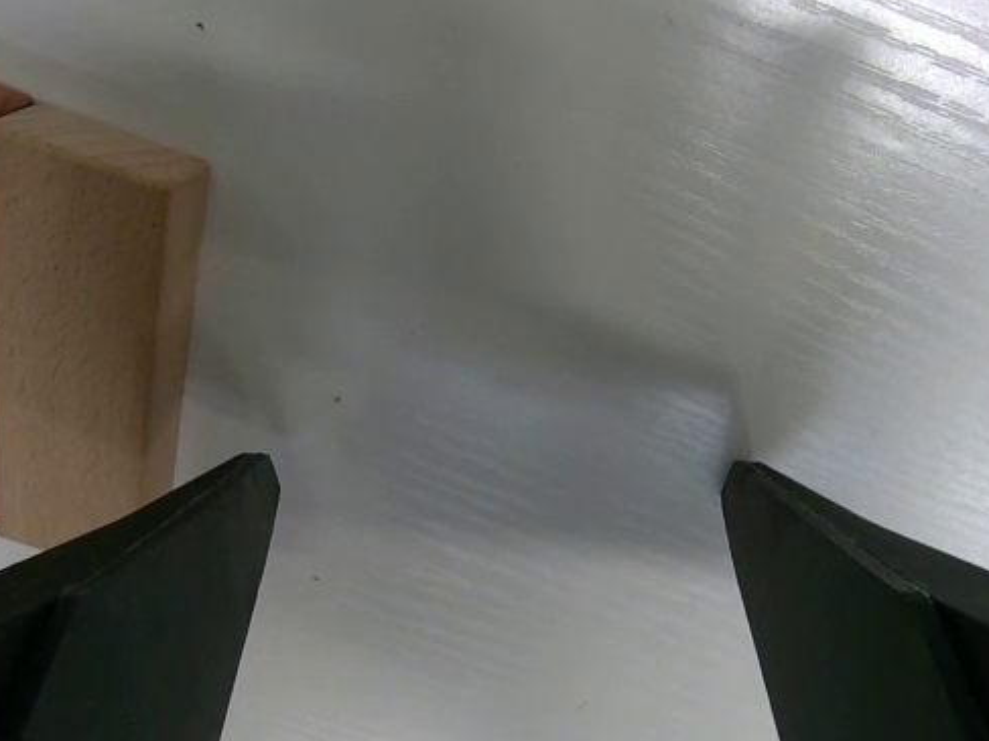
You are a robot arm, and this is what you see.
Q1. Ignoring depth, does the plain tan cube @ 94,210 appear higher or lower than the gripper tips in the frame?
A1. higher

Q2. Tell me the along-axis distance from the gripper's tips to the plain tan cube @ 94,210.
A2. 17 mm

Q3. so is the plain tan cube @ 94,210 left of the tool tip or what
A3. yes

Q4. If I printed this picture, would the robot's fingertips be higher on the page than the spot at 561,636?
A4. yes

